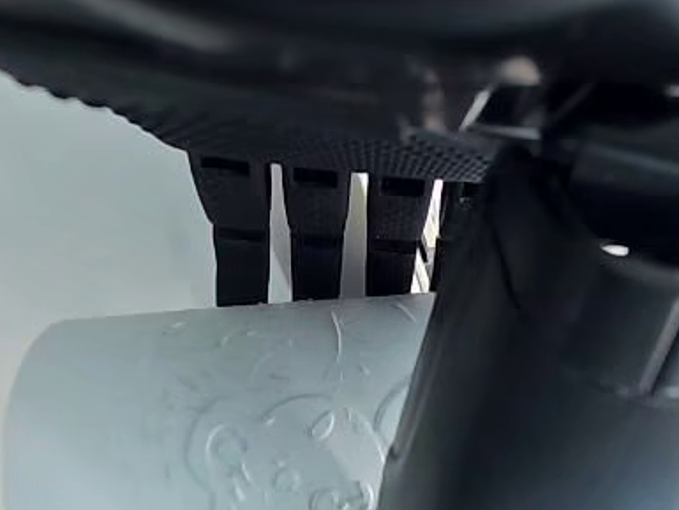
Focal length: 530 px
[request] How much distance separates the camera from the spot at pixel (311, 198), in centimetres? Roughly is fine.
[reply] 13 cm
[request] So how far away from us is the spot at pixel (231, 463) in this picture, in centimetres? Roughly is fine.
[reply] 10 cm
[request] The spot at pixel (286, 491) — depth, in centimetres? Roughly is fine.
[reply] 10 cm
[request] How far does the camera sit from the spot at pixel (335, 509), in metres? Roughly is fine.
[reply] 0.10 m
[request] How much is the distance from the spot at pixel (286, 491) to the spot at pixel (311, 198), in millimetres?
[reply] 63 mm
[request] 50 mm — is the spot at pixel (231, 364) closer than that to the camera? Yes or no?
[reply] No
